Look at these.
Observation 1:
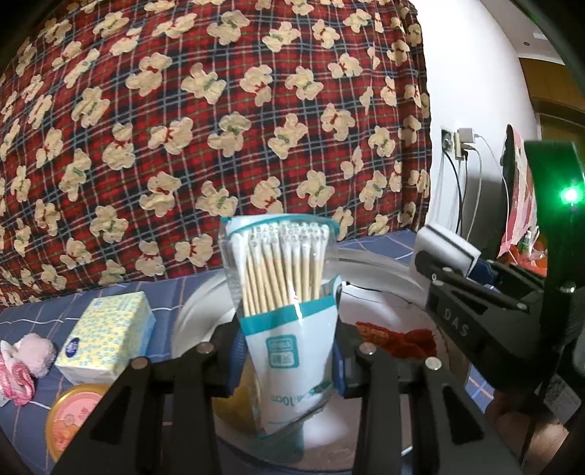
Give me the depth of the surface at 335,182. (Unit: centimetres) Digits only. 42.3
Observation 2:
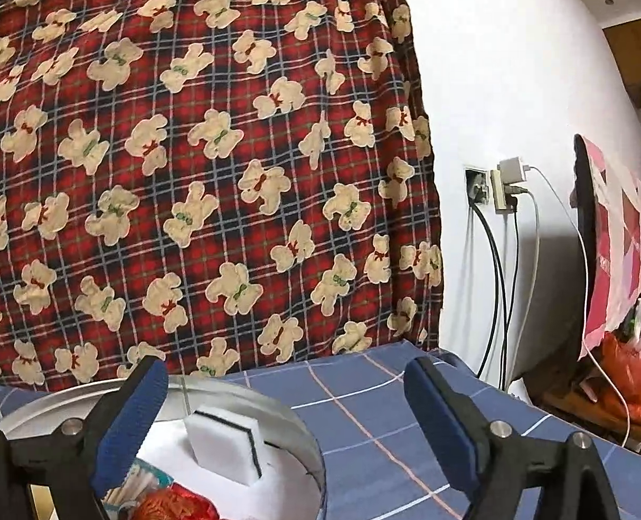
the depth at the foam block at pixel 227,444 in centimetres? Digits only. 20.4
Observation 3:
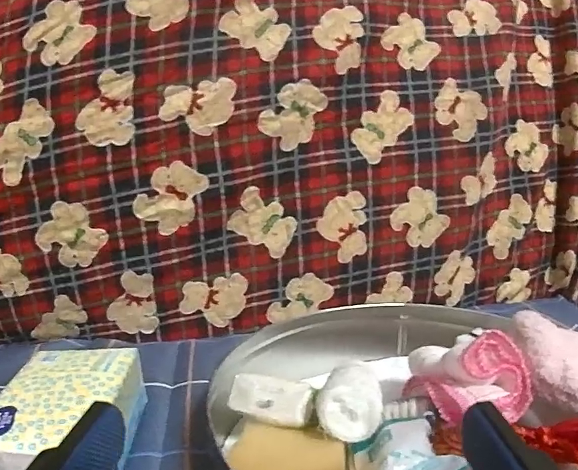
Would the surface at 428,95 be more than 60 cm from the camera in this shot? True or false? False.
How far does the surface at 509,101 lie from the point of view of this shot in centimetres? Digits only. 47.5
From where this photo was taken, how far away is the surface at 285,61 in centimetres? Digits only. 39.5
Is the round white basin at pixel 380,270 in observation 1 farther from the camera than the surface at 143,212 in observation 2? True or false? False.
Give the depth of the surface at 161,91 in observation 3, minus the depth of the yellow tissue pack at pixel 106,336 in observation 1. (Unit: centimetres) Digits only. 21.0
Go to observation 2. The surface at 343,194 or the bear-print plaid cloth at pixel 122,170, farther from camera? surface at 343,194
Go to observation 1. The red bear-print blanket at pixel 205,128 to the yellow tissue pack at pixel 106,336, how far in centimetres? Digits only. 32.1
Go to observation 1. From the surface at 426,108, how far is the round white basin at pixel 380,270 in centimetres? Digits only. 46.2
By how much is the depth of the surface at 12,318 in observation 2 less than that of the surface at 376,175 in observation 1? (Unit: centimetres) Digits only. 16.8
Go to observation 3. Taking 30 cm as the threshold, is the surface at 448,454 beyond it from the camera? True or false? False.
